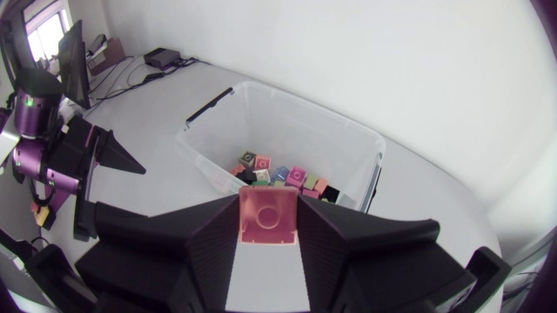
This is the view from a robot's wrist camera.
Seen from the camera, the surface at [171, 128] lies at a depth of 539 mm.
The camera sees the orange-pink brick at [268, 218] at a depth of 100 mm.
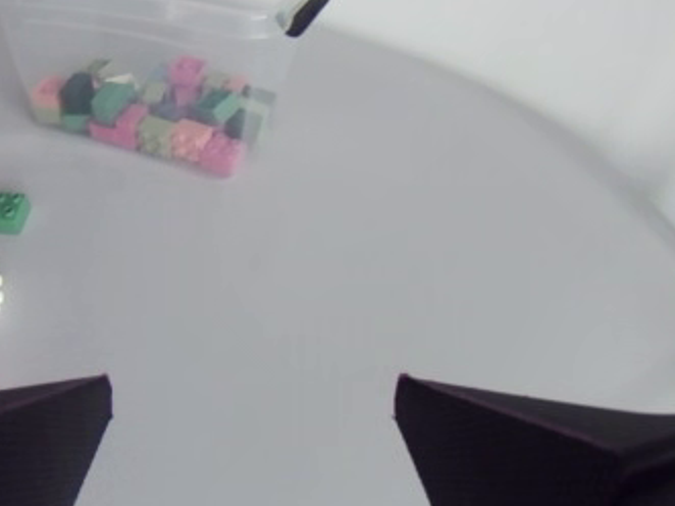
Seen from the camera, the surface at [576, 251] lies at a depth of 478 mm.
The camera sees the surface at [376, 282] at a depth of 382 mm.
